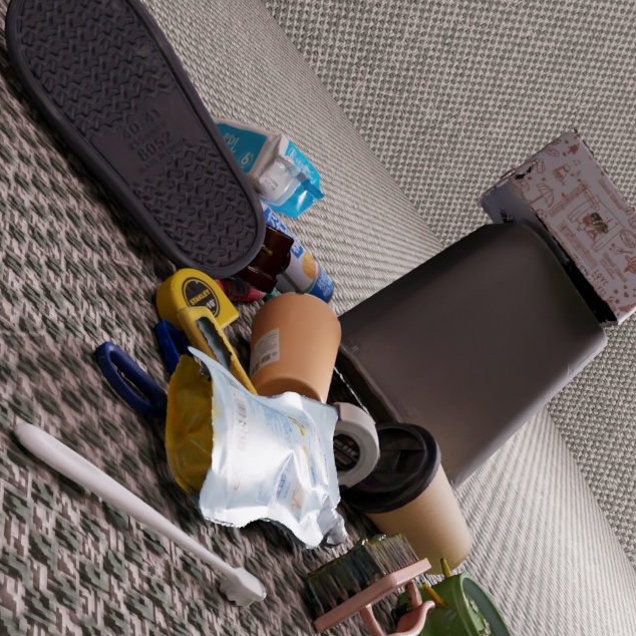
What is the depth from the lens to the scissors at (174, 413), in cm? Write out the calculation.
Edges: (98, 346), (199, 493)
Real size parallel to the image plane: about 11.5 cm
Apparent size = sqrt((199 - 98)^2 + (493 - 346)^2) = 178 px
Focal length: about 920 px
Depth = focal length * real size / apparent size = 920 * 11.5 / 178 = 59.4 cm
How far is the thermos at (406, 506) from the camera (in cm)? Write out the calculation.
Edges: (377, 426), (453, 569)
Real size parallel to the image plane: about 14.2 cm
Apparent size = sqrt((453 - 377)^2 + (569 - 426)^2) = 162 px
Depth = focal length * real size / apparent size = 920 * 14.2 / 162 = 80.6 cm
